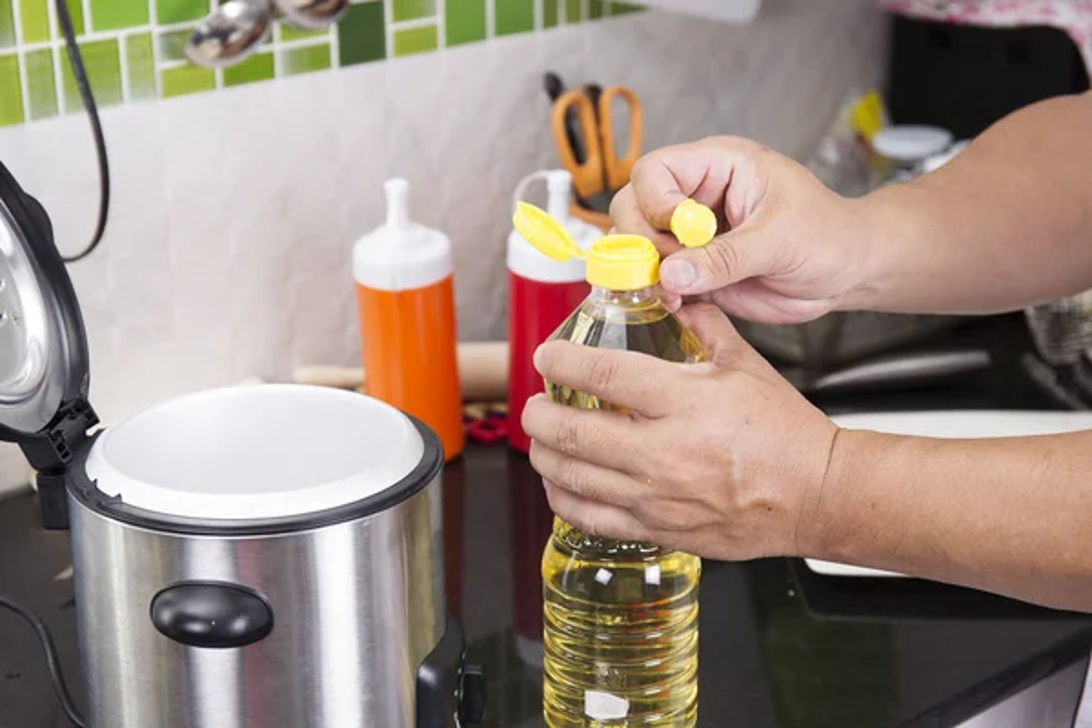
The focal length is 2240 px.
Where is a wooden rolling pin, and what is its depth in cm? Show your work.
Position in the image: (470, 372)
Opposite edges: (293, 377), (506, 370)
Apparent span = √((506 - 293)² + (377 - 370)²) = 213 px
Physical span ≈ 15.0 cm
Distance = focal length · physical span / apparent span = 2240 · 15.0 / 213 = 157.7 cm
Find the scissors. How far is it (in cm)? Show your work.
Position in the image: (597, 144)
Opposite edges: (601, 212), (603, 90)
Apparent span = √((603 - 601)² + (212 - 90)²) = 122 px
Physical span ≈ 8.6 cm
Distance = focal length · physical span / apparent span = 2240 · 8.6 / 122 = 157.9 cm
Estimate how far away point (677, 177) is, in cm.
128.0
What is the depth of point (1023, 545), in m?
1.144
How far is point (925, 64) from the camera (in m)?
1.875
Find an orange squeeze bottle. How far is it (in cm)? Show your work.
Position in the image: (408, 321)
Opposite edges: (386, 182), (444, 459)
Apparent span = √((444 - 386)² + (459 - 182)²) = 283 px
Physical span ≈ 18.5 cm
Distance = focal length · physical span / apparent span = 2240 · 18.5 / 283 = 146.4 cm
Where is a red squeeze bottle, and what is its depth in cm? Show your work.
Position in the image: (537, 297)
Opposite edges: (512, 446), (563, 170)
Apparent span = √((563 - 512)² + (446 - 170)²) = 281 px
Physical span ≈ 18.5 cm
Distance = focal length · physical span / apparent span = 2240 · 18.5 / 281 = 147.5 cm
